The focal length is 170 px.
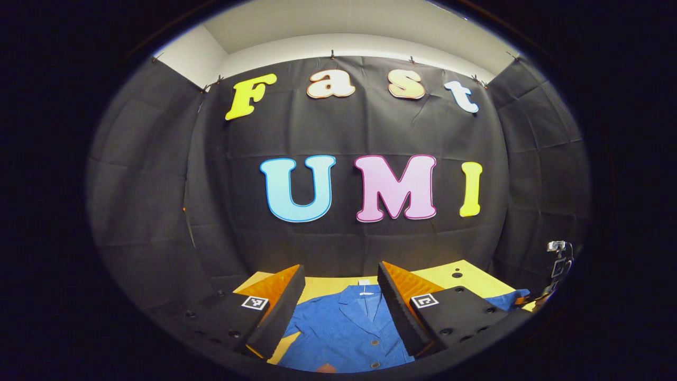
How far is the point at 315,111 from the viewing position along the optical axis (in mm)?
655

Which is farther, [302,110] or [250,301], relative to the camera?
[302,110]

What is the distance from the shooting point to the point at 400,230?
2.189 feet

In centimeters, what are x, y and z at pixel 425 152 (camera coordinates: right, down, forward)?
(36.2, -20.2, 62.3)

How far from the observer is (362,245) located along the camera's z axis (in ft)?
2.36

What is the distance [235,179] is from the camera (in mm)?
691

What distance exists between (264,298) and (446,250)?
2.822ft

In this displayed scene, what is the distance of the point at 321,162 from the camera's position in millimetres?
675

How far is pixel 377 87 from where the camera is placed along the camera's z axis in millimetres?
592

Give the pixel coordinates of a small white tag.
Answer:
[364,282]

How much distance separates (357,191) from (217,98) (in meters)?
1.01

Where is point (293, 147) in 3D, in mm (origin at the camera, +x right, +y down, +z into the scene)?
(-192, -229, 673)

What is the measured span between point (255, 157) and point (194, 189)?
1.405ft

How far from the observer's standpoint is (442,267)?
0.62m

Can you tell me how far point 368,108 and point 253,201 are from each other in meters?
0.69

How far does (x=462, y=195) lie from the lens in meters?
0.64

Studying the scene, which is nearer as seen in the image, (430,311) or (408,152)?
(430,311)
